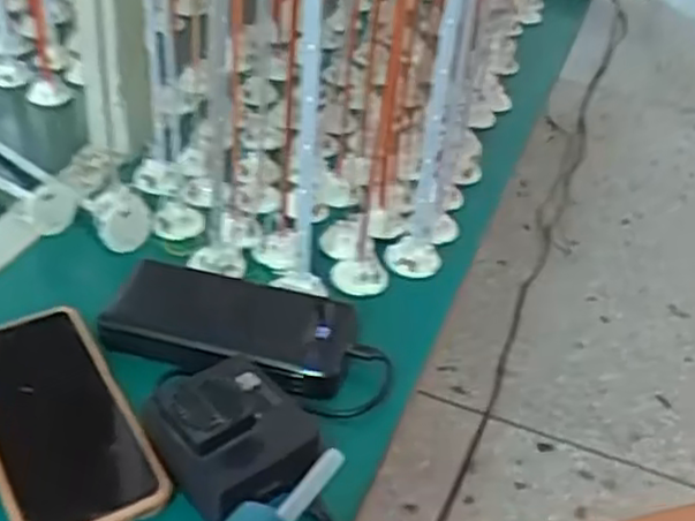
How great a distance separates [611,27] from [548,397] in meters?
0.657

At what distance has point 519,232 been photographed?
6.202ft

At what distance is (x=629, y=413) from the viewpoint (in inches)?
58.49

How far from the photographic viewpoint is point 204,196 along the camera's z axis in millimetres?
654

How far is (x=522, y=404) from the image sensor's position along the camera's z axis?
1514 mm

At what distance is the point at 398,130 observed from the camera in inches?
30.92

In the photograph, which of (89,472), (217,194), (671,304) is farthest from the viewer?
(671,304)

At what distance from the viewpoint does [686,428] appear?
4.856 feet

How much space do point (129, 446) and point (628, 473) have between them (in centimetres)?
114.3

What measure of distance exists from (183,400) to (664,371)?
1.359m

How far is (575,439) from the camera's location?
1.447 metres

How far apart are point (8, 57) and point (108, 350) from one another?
424 mm

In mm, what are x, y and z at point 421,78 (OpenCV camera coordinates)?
(73, -182, 837)

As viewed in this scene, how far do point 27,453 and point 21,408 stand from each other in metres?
0.030

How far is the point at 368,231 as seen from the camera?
0.636m

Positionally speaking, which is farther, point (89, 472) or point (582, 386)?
point (582, 386)

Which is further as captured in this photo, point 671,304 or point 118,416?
point 671,304

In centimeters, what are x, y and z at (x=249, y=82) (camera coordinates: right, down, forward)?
(-9.3, -16.8, 78.1)

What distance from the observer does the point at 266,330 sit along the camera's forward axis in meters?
0.521

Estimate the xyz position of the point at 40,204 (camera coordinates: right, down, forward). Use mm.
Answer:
(-224, -41, 599)

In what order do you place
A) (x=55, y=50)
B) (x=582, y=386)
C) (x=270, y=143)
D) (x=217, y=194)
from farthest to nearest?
(x=582, y=386), (x=55, y=50), (x=270, y=143), (x=217, y=194)

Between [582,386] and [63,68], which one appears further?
[582,386]

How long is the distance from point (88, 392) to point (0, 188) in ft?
0.784
